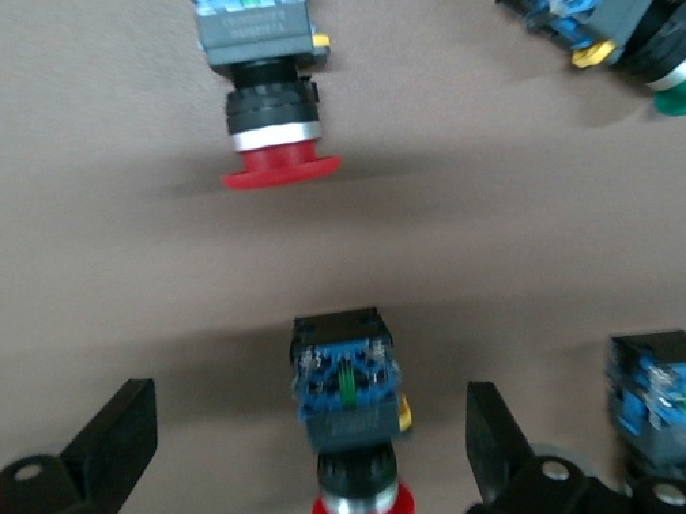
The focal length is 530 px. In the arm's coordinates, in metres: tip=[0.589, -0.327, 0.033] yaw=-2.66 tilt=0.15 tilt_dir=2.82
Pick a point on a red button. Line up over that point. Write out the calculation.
Red button: pixel (345, 385)
Where the gripper would land: (311, 374)
Offset right in the image ≈ 0.011 m
Offset up in the image ≈ -0.005 m
Image right, in the arm's axes = (cos(yaw), sin(yaw)) = (cos(-2.66), sin(-2.66)) = (-0.886, -0.463)
Image up, in the arm's axes = (-sin(yaw), cos(yaw)) = (0.463, -0.886)
Move = offset right × image right + offset up × image up = 0.011 × (-0.886, -0.463) + (-0.005) × (0.463, -0.886) = (-0.012, -0.001) m
Target = tip + move = (0.589, -0.327) + (-0.012, -0.001) = (0.577, -0.328) m
Length of the move = √((-0.012)² + (-0.001)²) = 0.012 m
Lined up before moving (within 0.02 m)? 0.012 < 0.02, so yes
